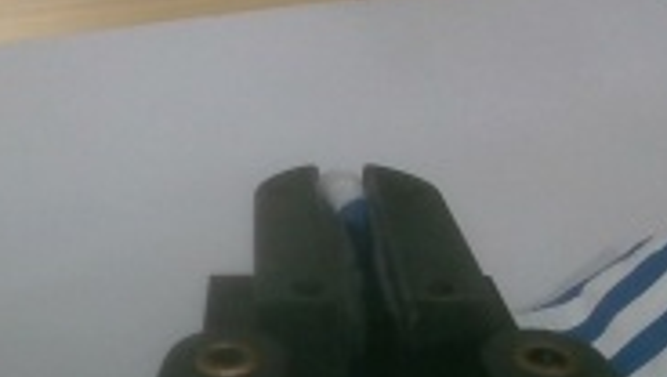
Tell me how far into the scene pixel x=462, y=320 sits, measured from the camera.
76 millimeters or so.

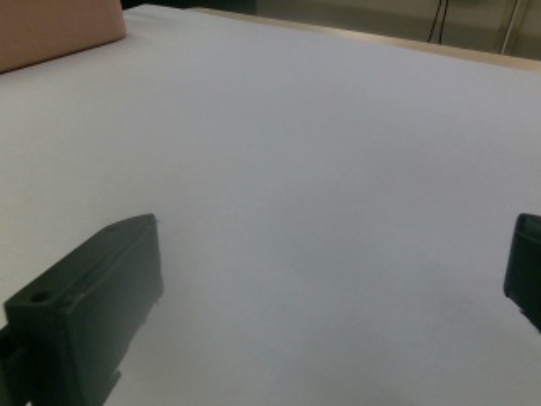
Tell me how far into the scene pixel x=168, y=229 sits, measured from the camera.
207 millimeters or so.

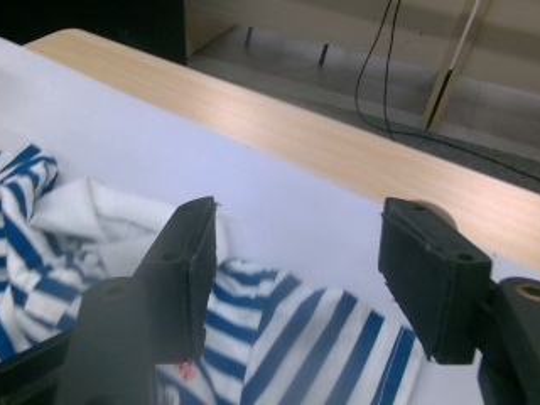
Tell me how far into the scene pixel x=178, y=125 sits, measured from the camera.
334 millimeters or so.

